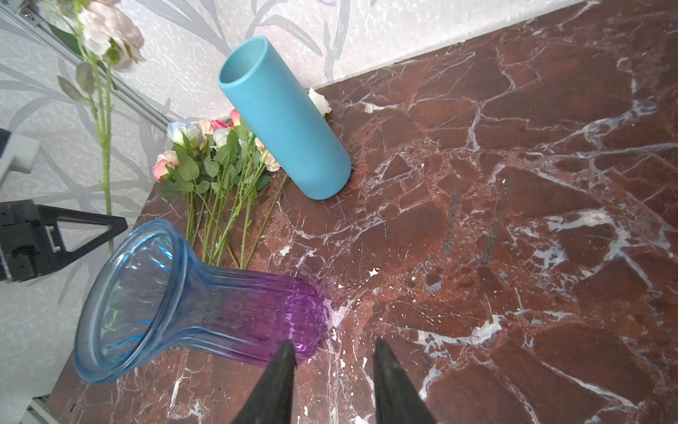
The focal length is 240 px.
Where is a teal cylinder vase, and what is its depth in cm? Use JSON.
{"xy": [262, 89], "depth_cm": 24.9}
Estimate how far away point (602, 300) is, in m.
0.220
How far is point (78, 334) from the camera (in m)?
0.171
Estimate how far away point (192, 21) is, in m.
0.517
